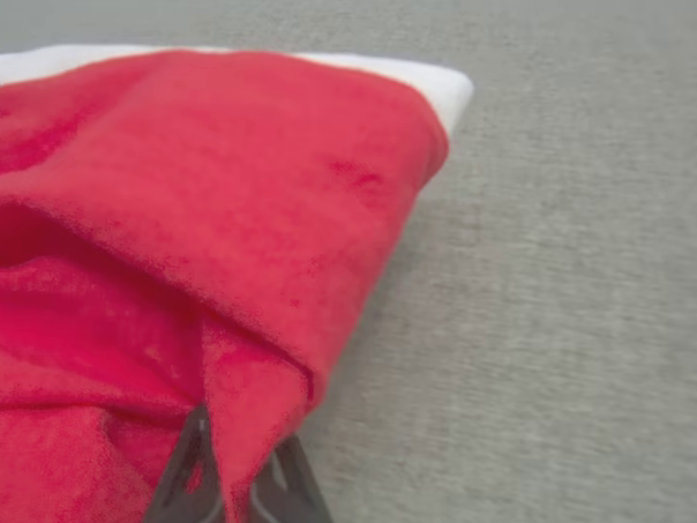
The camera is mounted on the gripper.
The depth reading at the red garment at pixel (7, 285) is 111 mm.
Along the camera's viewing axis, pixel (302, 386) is 95 mm out.
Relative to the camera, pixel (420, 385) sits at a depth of 120 mm.
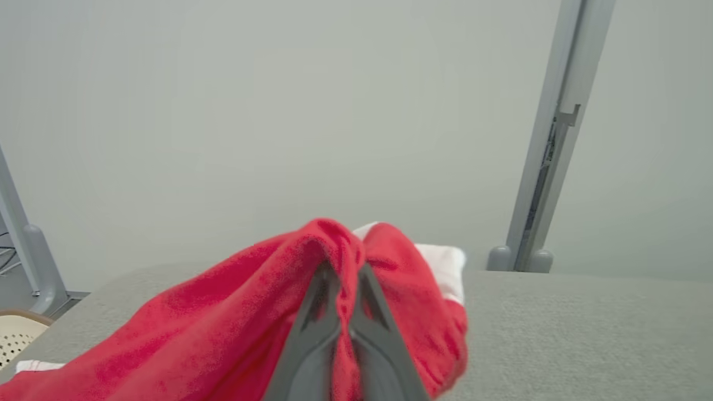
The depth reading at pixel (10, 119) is 705 mm.
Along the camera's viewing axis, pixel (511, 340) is 294 mm out.
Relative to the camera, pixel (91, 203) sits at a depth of 762 mm.
